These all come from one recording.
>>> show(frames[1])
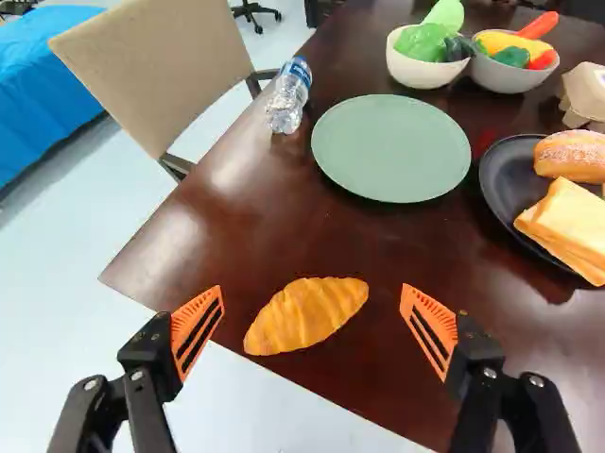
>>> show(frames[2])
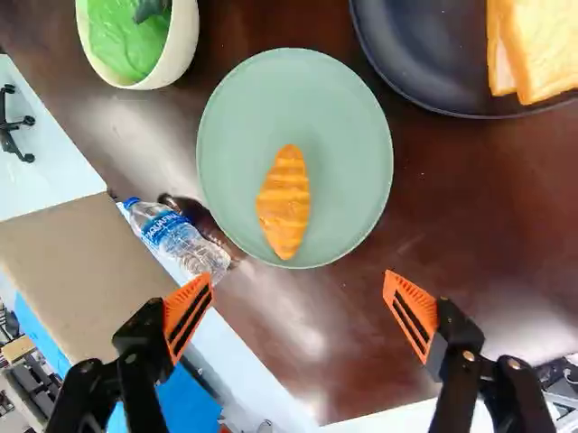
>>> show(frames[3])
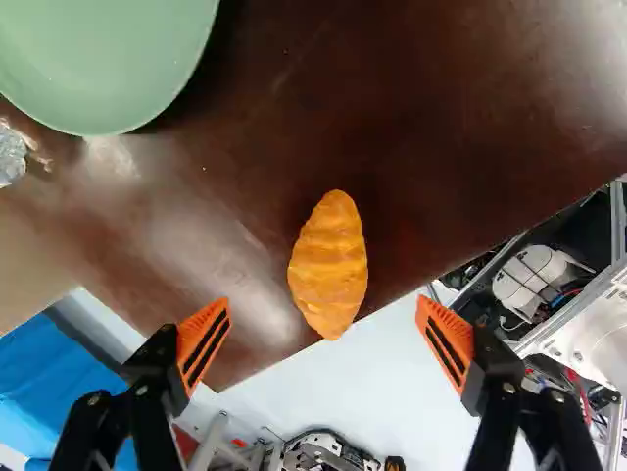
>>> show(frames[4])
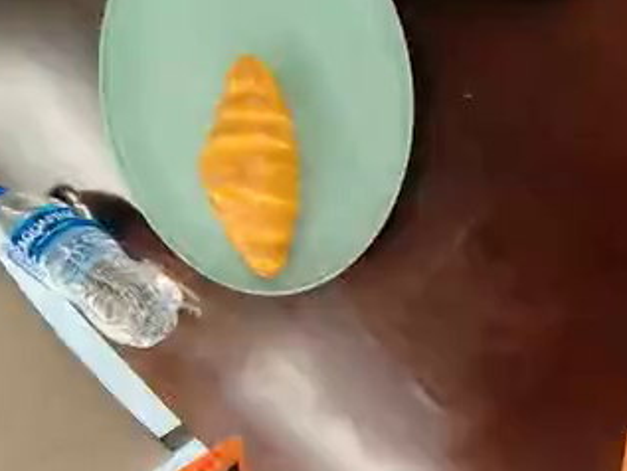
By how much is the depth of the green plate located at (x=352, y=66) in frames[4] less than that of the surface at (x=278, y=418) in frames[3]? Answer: 132.8 cm
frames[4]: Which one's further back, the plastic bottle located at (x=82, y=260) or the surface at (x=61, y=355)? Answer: the surface at (x=61, y=355)
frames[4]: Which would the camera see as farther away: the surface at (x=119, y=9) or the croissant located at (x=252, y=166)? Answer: the surface at (x=119, y=9)
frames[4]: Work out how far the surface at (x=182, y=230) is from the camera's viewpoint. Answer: 43.0 cm
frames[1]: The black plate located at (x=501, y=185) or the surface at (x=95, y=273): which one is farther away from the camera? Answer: the surface at (x=95, y=273)
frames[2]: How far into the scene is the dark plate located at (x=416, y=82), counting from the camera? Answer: 19.9 cm
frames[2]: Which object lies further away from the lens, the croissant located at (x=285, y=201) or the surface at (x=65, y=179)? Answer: the surface at (x=65, y=179)
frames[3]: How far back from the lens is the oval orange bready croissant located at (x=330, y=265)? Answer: 17.7 cm
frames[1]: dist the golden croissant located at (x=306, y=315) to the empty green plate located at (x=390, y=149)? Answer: 31.0 cm
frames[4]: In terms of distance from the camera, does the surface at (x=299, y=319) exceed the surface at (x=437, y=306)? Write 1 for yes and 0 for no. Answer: 1
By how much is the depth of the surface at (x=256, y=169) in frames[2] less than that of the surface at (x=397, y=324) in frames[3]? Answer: 86.1 cm
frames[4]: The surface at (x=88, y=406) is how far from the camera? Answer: 76.1 cm
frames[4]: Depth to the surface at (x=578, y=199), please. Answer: 27.3 cm
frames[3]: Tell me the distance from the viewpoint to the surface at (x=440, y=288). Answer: 98.5 cm
